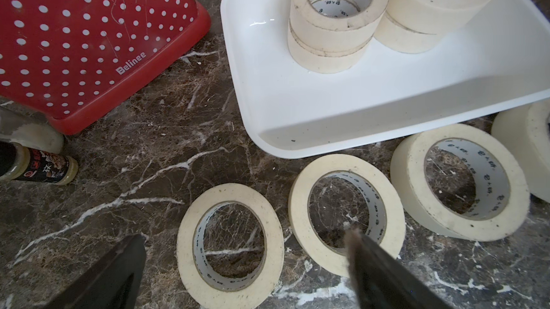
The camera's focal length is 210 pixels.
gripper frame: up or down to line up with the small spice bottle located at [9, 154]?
down
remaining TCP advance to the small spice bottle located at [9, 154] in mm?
129
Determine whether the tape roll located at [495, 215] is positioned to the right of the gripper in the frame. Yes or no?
Yes.
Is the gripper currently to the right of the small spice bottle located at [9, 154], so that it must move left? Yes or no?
Yes.
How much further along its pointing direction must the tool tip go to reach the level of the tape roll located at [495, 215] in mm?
90
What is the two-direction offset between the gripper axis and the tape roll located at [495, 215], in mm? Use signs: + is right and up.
250, -85
